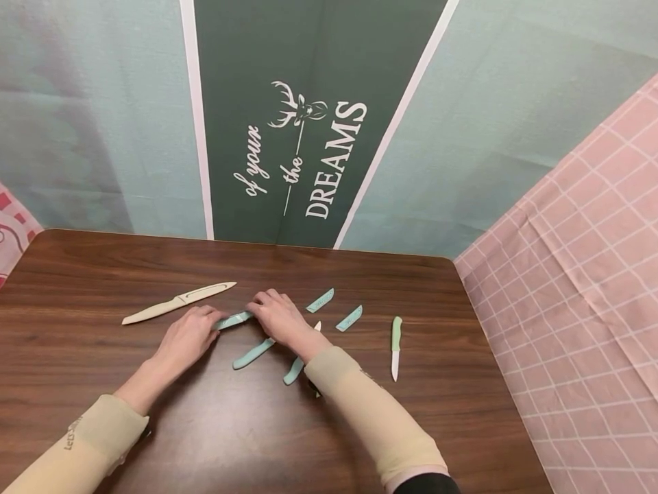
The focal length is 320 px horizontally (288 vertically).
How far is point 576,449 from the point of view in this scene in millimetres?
560

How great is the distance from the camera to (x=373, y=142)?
55.7 cm

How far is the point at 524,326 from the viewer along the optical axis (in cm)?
67.6

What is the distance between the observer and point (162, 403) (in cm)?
50.8

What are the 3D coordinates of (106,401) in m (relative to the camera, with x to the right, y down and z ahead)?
(-0.281, 0.215, 0.382)

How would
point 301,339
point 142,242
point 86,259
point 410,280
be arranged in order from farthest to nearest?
1. point 410,280
2. point 142,242
3. point 86,259
4. point 301,339

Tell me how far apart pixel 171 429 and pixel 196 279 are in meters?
0.31

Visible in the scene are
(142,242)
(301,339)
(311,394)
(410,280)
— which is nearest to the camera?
(301,339)

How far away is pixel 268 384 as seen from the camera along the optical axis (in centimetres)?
56.4

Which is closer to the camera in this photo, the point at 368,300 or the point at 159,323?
the point at 159,323

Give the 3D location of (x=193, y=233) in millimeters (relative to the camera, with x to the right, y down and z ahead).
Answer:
(-313, -35, 710)

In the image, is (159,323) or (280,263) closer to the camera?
(159,323)

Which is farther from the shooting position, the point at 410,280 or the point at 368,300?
the point at 410,280

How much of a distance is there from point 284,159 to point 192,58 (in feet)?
0.69

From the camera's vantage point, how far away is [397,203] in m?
0.70

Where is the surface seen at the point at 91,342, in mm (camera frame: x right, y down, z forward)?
(-415, 185, 528)

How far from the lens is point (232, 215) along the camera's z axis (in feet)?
2.23

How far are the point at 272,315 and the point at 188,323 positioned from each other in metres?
0.14

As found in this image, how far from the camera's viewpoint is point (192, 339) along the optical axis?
18.81 inches

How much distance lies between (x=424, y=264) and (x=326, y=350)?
44.8cm

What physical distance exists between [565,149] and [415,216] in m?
0.30

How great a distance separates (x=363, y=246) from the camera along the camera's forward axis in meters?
0.82

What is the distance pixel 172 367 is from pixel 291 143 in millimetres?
426
